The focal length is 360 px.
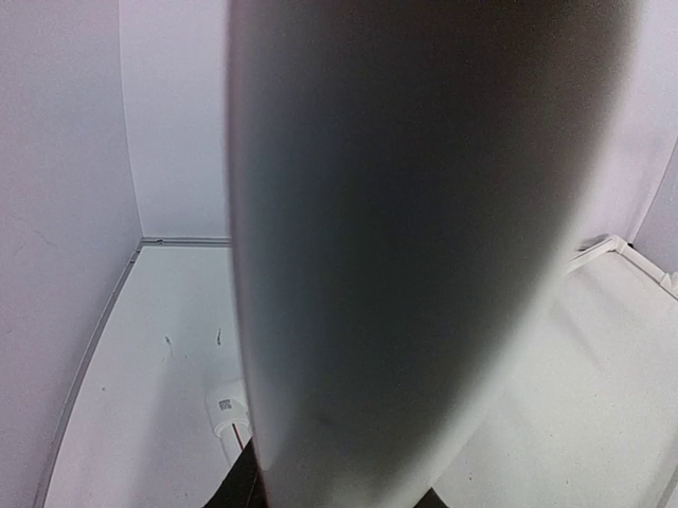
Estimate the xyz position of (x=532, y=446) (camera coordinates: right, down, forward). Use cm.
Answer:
(21.1, 20.7, 29.7)

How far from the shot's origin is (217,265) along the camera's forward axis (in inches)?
19.53

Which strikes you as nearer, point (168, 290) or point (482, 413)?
point (482, 413)

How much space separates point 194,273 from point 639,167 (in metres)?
0.954

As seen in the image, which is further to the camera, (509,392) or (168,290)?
(168,290)

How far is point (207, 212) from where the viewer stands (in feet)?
1.889

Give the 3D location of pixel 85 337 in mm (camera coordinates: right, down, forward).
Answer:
(-298, 109, 361)

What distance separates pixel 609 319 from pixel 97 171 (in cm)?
79.4

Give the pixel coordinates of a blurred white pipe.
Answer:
(403, 243)

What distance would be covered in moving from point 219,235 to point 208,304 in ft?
0.535

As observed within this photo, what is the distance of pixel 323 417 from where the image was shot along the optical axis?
2.35 inches

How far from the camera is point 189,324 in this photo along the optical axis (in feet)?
1.316

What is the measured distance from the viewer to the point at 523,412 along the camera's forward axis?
1.088 ft

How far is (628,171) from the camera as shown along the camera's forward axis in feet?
2.039

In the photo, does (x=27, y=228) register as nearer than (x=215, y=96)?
Yes

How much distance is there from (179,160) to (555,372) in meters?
0.611

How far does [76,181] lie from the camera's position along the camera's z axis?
34.9cm

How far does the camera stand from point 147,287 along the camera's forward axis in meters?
0.442
